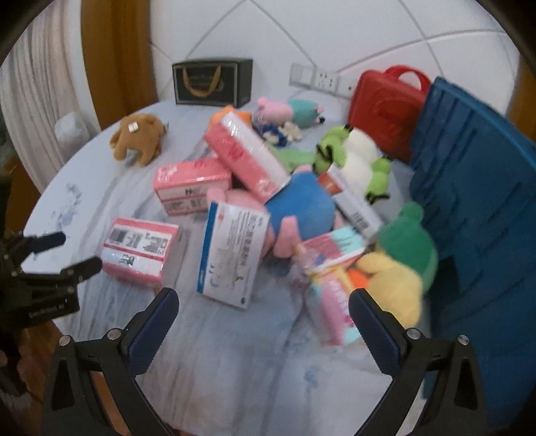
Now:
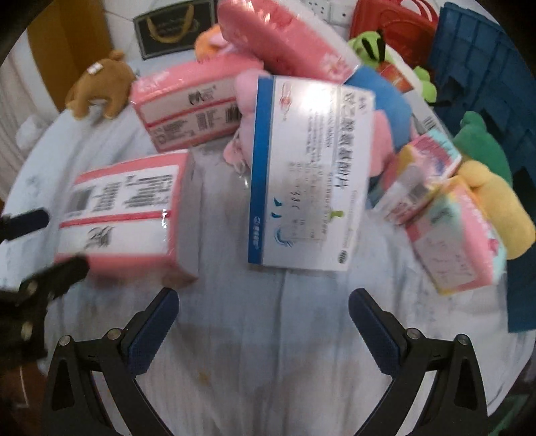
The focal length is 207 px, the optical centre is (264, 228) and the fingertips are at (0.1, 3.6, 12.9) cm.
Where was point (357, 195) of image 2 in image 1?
[251, 270]
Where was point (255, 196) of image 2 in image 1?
[202, 260]
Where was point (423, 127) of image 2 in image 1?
[352, 219]
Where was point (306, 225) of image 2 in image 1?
[224, 280]
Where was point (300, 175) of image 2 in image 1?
[223, 255]
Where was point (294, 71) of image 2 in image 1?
[243, 186]
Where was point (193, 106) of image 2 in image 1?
[188, 195]
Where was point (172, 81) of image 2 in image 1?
[177, 177]
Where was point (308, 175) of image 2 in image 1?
[226, 256]
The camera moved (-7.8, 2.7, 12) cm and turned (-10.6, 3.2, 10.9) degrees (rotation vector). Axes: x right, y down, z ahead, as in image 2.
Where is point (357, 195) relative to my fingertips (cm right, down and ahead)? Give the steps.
Same point in image 1: (251, 270)
Lens distortion: too large to triangulate
Depth: about 11.4 cm
Right of the camera: about 5.6 cm
Down from the camera: about -2.0 cm
From the fingertips = (right, down, depth) - fingertips = (5.6, -2.0, 11.4) - (0.1, 3.6, 12.9) = (5.5, -5.6, -1.5) cm
If I closed now, would that point be between the fingertips? no
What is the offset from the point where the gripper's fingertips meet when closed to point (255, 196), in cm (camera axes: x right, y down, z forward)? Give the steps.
Same point in image 1: (202, 260)
Lens distortion: small
With the camera's turn undone = (202, 260) rotated by (10.6, -3.2, -10.9) degrees = (194, 234)
Shift in x = 194 - 255 = -61 px
Pixels from centre = 194 - 264 = -70 px
Depth = (focal length * move right - pixels from centre * move ahead) / shift = (207 * (-7.8) - (-70) * 12) / (-61) = (-1614.6 - (-840)) / (-61) = -774.6 / (-61) = 12.7 cm
Right of the camera = (x - centre x) * depth / focal length = (255 - 264) * 12.7 / 207 = -0.6 cm
Down from the camera = (y - centre y) * depth / focal length = (196 - 228) * 12.7 / 207 = -2.0 cm
From the fingertips = (right, down, depth) - fingertips = (-0.6, -2.0, 12.7) - (0.1, 3.6, 12.9) = (-0.7, -5.6, -0.2) cm
If I closed now, would that point be between the fingertips? no
